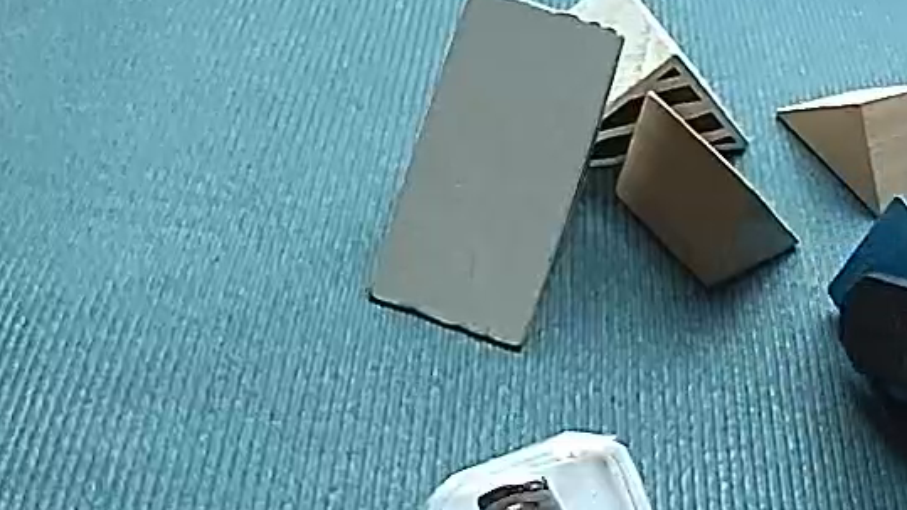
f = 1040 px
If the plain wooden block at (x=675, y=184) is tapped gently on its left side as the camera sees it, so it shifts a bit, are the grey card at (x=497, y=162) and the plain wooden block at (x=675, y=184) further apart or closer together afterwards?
Further apart

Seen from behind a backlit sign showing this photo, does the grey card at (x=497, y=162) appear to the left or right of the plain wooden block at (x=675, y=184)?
Right

